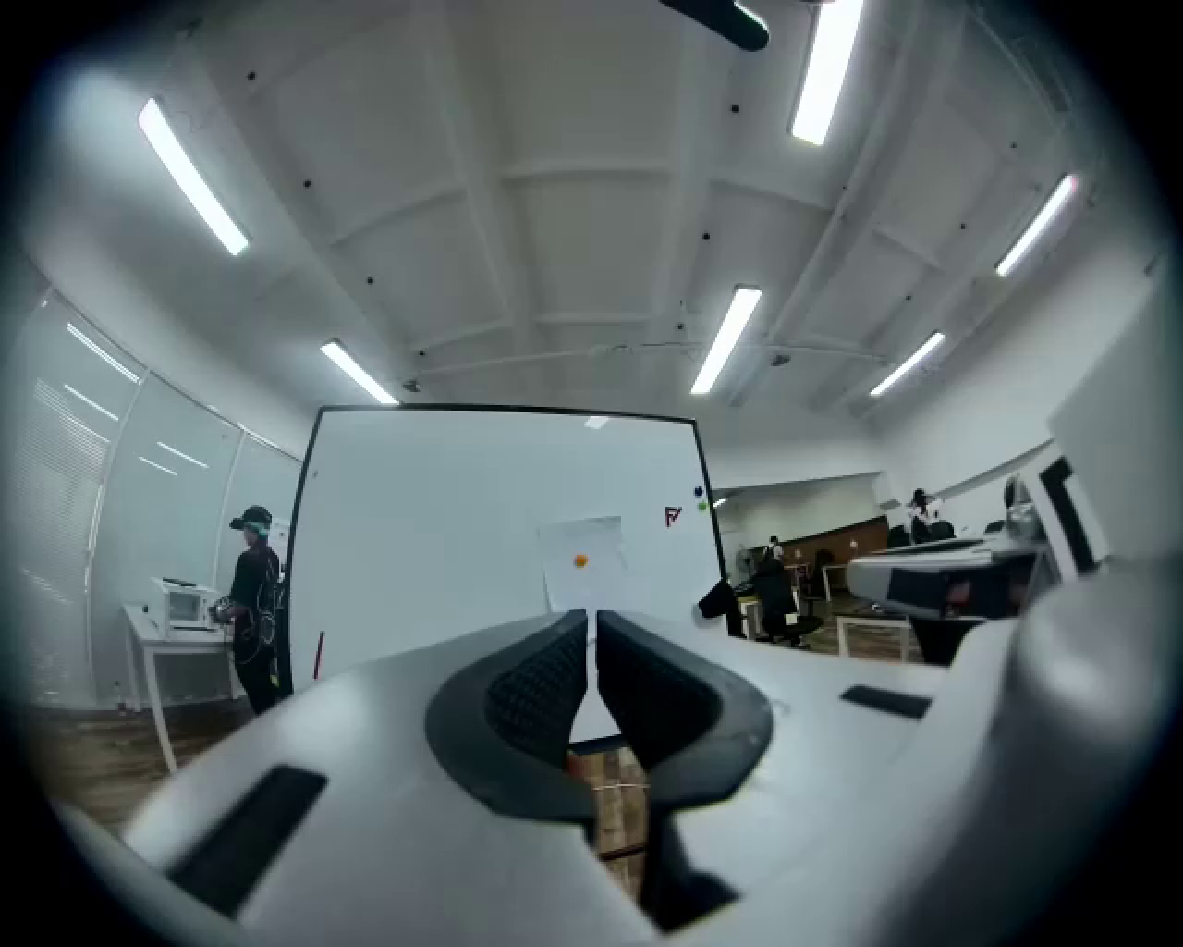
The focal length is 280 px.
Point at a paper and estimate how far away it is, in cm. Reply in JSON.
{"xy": [585, 566], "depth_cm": 69.2}
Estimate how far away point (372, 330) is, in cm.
245.5
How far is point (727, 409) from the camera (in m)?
4.370
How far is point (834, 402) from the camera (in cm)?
384.8
